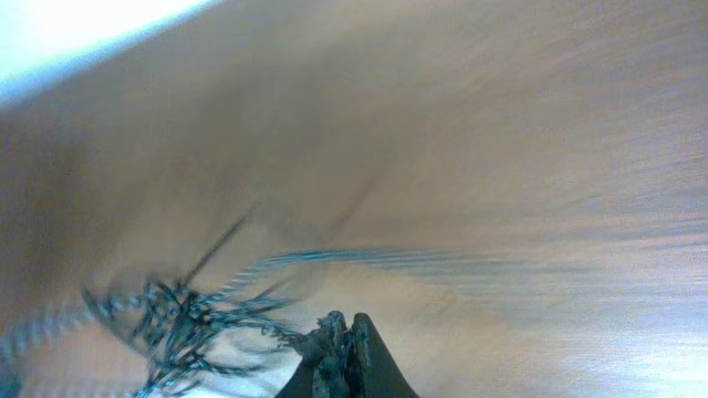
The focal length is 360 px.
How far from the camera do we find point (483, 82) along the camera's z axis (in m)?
0.36

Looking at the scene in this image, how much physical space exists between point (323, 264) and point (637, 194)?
29.7cm

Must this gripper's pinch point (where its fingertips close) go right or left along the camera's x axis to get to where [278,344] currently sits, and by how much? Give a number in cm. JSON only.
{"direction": "left", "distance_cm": 8.2}

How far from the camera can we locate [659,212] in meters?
0.28

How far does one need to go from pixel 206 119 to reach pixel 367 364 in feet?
1.65

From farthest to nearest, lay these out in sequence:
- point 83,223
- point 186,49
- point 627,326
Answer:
point 83,223 → point 186,49 → point 627,326

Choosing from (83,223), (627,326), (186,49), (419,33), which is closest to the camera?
(627,326)

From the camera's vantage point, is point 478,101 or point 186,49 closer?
point 478,101

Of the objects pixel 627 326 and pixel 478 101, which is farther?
pixel 478 101

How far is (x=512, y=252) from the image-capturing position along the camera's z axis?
325 mm

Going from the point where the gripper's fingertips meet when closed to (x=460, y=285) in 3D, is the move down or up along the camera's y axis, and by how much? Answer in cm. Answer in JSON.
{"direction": "down", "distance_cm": 4.8}

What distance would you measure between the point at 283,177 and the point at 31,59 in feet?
1.92

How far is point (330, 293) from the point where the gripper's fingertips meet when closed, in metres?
0.30

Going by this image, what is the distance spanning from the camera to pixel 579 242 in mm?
304

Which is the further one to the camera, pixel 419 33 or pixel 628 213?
pixel 419 33

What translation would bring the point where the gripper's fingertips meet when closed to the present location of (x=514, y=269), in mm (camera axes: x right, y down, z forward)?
(148, 29, 227)

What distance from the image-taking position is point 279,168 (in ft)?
1.45

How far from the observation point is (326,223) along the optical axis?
0.41 meters

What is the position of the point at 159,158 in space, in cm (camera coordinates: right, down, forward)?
(-28.4, -5.9, 53.2)

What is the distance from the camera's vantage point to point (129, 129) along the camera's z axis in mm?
571

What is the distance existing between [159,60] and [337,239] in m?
0.42

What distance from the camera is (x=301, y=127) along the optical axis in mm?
437

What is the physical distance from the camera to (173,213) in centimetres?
50.5

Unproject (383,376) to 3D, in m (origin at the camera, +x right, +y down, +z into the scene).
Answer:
(0.005, 0.030, 0.060)

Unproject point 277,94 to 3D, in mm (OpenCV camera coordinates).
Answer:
(-94, -132, 459)

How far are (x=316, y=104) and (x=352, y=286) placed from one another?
0.713 feet

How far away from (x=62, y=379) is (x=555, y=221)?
72.2cm
